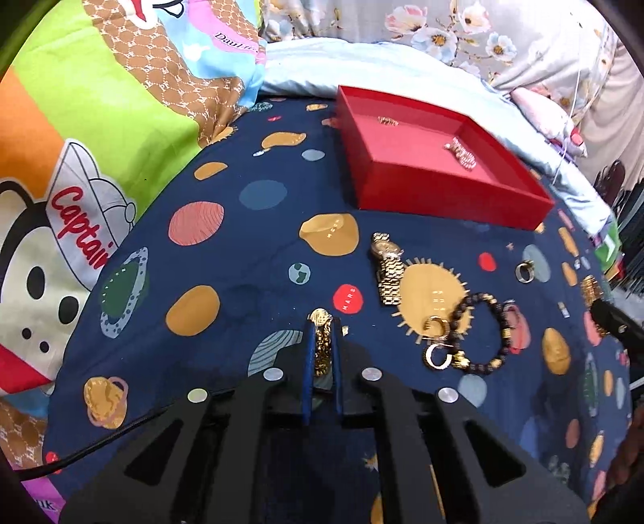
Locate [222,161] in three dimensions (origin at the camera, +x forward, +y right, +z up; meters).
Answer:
(0.231, -0.105, 0.106)

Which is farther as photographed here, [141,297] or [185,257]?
[185,257]

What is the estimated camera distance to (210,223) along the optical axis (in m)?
0.18

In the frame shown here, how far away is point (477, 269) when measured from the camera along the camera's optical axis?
0.595ft

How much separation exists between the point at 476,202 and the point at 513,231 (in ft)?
0.27

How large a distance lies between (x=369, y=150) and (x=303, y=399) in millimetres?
164

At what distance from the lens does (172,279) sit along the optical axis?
0.14 metres

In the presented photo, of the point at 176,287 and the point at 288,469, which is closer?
the point at 288,469

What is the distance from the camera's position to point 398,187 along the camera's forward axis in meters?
0.18

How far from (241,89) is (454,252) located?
34.9cm

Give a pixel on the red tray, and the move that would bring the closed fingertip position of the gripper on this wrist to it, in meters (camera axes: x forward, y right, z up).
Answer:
(443, 194), offset (0.053, 0.101, 0.091)

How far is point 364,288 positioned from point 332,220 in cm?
6.2

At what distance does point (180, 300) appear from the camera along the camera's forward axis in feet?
0.45

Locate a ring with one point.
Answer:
(524, 271)

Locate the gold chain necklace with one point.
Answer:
(321, 327)

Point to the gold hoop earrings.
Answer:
[429, 363]

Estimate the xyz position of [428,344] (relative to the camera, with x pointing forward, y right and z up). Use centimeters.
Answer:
(14.1, 6.7, -5.2)

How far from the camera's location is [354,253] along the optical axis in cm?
17.4

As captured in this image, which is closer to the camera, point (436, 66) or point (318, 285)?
point (318, 285)

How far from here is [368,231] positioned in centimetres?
18.8

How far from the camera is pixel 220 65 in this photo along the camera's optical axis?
28.3 centimetres

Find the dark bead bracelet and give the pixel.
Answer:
[483, 333]

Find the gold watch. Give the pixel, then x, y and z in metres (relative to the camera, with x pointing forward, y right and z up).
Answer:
(389, 268), at (0.158, 0.043, -0.004)
